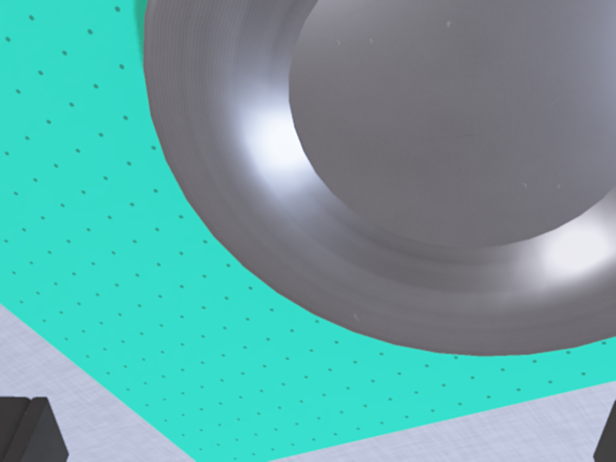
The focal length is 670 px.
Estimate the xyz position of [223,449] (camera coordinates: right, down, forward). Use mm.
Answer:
(-46, 120, 369)

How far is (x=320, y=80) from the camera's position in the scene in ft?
0.671

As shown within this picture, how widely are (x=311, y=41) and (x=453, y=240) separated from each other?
8.5 centimetres

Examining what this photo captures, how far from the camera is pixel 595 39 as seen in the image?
17.7 centimetres

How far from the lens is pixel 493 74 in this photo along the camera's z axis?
0.190 meters

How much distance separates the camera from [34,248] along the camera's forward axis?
0.295 meters

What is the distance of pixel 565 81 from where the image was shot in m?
0.186

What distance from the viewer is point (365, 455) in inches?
13.45

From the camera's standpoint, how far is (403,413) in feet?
1.018

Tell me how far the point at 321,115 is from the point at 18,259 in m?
0.168

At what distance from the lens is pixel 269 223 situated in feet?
0.773

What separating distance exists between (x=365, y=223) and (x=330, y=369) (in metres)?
0.093

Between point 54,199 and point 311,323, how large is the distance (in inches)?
4.57

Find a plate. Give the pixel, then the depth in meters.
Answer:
(461, 159), 0.211 meters

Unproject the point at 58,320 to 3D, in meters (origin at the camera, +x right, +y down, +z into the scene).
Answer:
(-0.120, 0.043, 0.326)
